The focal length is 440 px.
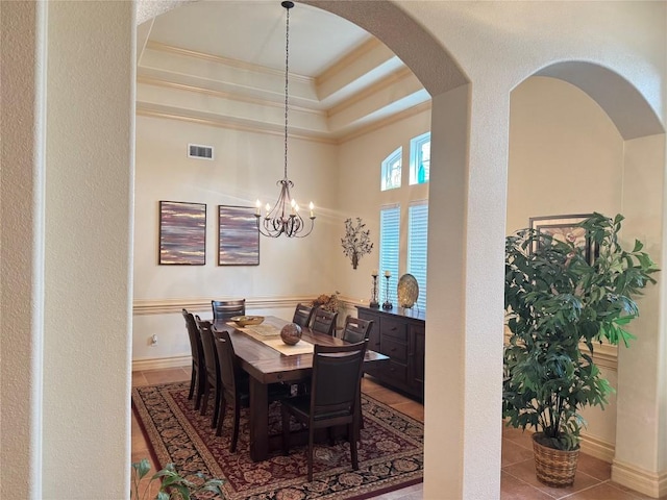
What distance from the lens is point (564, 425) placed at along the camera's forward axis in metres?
3.09

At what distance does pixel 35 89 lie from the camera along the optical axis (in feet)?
3.63

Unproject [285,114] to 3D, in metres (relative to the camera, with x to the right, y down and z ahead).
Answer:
(-0.70, -1.97, 6.38)

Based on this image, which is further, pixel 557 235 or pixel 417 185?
pixel 417 185

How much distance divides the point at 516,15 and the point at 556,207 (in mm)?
2118

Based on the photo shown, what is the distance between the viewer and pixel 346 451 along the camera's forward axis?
3.54m

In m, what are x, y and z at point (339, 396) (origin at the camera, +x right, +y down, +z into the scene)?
(0.04, 1.06, 3.19)

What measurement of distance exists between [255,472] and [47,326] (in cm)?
243

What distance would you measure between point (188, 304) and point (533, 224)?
4.42 m

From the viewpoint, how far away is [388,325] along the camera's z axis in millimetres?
5102

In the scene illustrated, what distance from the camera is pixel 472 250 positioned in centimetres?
211

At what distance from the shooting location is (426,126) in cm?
542

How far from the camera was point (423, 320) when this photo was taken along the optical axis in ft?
15.0

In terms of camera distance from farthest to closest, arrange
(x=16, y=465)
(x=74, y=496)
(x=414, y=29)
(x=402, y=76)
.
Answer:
(x=402, y=76) → (x=414, y=29) → (x=74, y=496) → (x=16, y=465)

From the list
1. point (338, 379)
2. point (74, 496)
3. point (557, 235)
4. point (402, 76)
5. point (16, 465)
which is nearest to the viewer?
point (16, 465)

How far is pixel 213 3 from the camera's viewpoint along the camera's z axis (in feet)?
13.8

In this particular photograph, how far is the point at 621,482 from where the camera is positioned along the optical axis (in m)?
3.09

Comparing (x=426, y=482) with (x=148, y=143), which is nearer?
(x=426, y=482)

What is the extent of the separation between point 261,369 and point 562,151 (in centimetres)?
314

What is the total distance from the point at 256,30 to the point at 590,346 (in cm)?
438

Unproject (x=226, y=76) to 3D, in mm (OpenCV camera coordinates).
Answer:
(-1377, -2238, 5684)

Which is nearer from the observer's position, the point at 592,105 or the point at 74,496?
the point at 74,496

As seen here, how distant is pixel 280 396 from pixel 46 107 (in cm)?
295
